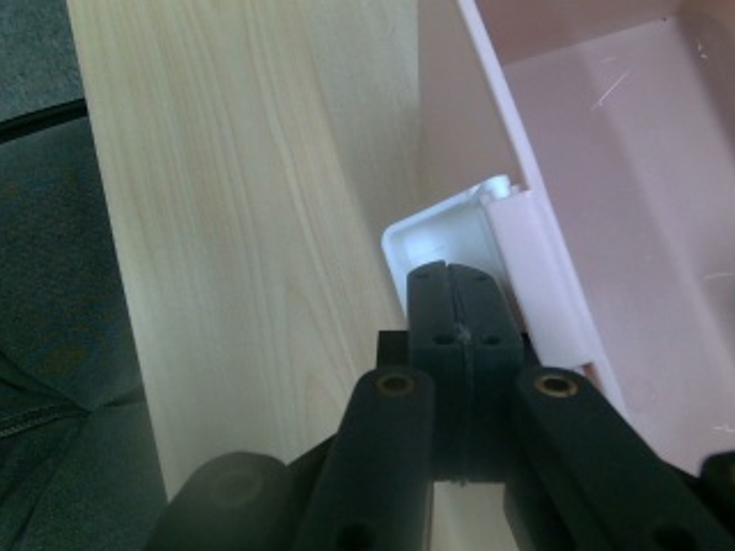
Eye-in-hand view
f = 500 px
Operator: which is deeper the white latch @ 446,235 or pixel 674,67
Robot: Pixel 674,67
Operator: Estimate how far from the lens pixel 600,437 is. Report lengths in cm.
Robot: ~5.9 centimetres
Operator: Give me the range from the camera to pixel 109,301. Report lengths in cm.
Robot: ~31.6 centimetres
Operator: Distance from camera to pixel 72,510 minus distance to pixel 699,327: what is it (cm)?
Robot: ~9.5 centimetres
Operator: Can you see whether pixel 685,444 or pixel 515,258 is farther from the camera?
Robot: Pixel 685,444
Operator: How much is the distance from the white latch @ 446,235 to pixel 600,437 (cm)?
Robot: ~4.7 centimetres
